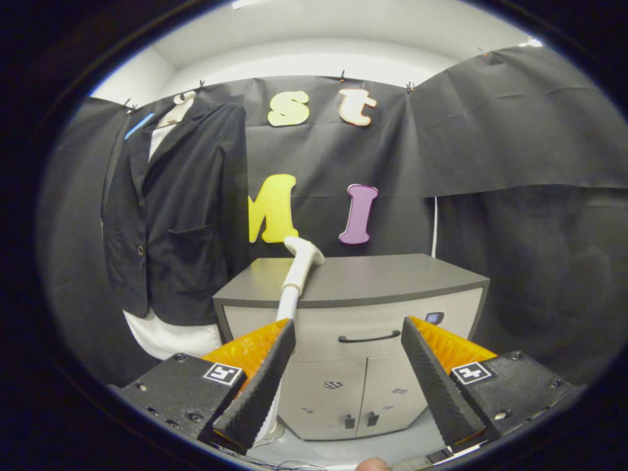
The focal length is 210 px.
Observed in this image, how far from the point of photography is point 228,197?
43.8cm

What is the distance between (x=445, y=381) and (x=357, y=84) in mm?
1290

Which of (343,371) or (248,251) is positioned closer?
(343,371)

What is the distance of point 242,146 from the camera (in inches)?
18.10

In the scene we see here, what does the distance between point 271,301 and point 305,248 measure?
0.583 feet

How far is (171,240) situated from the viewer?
1.256ft

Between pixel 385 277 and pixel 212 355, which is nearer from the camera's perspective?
pixel 212 355

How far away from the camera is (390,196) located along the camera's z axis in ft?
2.98

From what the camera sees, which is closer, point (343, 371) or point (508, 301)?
point (343, 371)

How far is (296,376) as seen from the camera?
1.105ft

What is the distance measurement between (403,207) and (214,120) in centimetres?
86.1

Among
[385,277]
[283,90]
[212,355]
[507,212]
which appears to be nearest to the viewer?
[212,355]

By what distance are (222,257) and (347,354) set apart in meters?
0.34

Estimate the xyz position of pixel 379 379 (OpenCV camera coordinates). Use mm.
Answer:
(122, 358, 335)

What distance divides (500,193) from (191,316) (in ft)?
3.16

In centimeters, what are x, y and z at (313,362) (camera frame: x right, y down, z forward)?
(-1.3, 27.4, 33.2)

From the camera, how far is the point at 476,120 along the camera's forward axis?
1.473ft

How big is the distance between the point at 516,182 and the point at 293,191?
83.7 cm

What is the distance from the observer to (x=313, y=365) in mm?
333

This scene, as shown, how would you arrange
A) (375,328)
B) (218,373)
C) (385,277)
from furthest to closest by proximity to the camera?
(385,277) → (375,328) → (218,373)

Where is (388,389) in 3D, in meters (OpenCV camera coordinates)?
(0.153, 0.421, 0.341)

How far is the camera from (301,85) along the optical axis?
827 mm

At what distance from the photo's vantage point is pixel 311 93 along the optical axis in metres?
0.84
